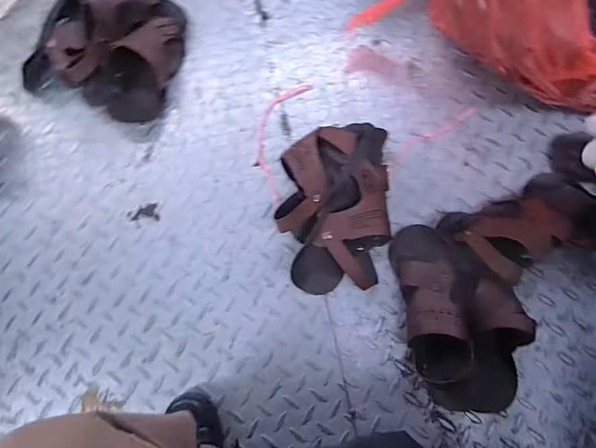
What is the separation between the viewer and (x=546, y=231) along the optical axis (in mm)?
613

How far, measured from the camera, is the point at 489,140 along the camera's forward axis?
0.712 meters

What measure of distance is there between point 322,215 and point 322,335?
0.608ft

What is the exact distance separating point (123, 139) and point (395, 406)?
62.1 centimetres

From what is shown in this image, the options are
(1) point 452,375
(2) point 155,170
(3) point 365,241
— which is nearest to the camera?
(1) point 452,375

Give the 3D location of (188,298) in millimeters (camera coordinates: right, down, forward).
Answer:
(-171, 117, 669)

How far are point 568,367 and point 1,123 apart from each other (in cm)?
102.1

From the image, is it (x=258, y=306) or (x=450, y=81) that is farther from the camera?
(x=450, y=81)

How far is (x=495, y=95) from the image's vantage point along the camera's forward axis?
2.374 feet

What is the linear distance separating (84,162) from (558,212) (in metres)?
0.788

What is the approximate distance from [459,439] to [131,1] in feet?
2.861

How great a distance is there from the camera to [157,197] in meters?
0.718

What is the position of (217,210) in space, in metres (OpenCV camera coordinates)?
(-0.132, -0.022, 0.704)

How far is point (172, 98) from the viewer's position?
760mm

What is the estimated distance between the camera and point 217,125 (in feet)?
2.444

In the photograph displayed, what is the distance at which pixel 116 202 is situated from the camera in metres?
0.716

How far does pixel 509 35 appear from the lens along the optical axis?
60.6 cm

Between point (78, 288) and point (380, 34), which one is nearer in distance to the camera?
point (78, 288)

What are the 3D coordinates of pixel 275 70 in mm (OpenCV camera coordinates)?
(-40, -276, 762)

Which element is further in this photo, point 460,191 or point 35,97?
point 35,97

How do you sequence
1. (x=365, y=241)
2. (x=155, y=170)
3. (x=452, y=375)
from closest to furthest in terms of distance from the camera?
1. (x=452, y=375)
2. (x=365, y=241)
3. (x=155, y=170)

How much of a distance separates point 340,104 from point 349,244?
10.44 inches

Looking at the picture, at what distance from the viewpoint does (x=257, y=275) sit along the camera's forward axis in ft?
2.224
